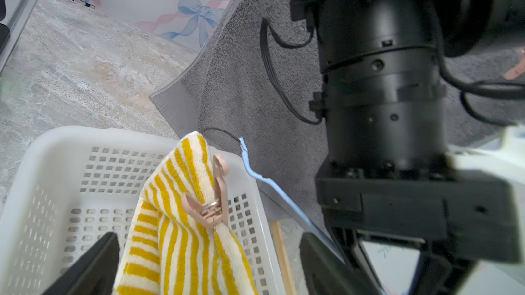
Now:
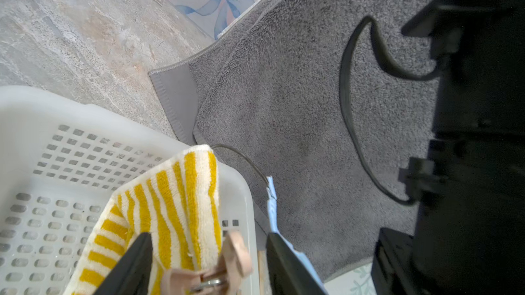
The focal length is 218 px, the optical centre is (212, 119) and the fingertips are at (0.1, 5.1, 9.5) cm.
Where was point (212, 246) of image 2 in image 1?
[210, 191]
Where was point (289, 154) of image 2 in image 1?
[282, 131]
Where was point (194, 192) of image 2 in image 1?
[192, 162]
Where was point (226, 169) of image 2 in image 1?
[227, 155]
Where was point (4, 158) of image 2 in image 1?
[59, 181]
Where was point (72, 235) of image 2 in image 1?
[117, 233]
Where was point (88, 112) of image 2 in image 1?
[110, 133]
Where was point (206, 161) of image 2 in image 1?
[197, 141]
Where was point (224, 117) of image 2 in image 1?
[217, 115]
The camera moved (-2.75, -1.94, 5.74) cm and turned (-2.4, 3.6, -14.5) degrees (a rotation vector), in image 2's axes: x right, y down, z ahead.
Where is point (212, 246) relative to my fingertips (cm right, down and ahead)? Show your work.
Match in image 1: (210, 191)
Lens distortion: small
Corrected for the turn = (210, 191) rotated by (2.4, -3.6, 14.5) degrees = (180, 177)
Disparity in y = 177 - 246 = -69 px
Pixels from centre = 177 - 119 = 58 px
Depth = (focal length * move down - pixels from centre * move ahead) / disparity = (218 * (-1.94) - 58 * 5.74) / (-69) = (-422.92 - 332.92) / (-69) = -755.84 / (-69) = 11.0 cm
Right of the camera: about 0.0 cm
Down from the camera: about 6.0 cm
From the fingertips = (right, down, depth) - fingertips = (0.0, 6.0, 11.0) - (0.1, 5.1, 9.5) = (-0.1, 0.9, 1.5) cm
Is that point where the fingertips would close? maybe
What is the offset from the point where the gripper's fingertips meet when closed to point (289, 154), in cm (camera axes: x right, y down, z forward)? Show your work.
Match in image 1: (282, 131)
Lens distortion: small
Corrected for the turn = (282, 131) rotated by (2.4, -3.6, 14.5) degrees = (263, 137)
Disparity in x = 263 - 289 = -26 px
Pixels from centre = 263 - 212 = 51 px
Depth = (focal length * move right - pixels from centre * move ahead) / disparity = (218 * (-2.75) - 51 * 5.74) / (-26) = (-599.5 - 292.74) / (-26) = -892.24 / (-26) = 34.3 cm
Right of the camera: about 12.2 cm
Down from the camera: about 5.2 cm
From the fingertips = (right, down, depth) - fingertips = (12.2, 5.2, 34.3) - (0.1, 5.1, 9.5) = (12.1, 0.1, 24.8) cm
Is that point where the fingertips would close? no
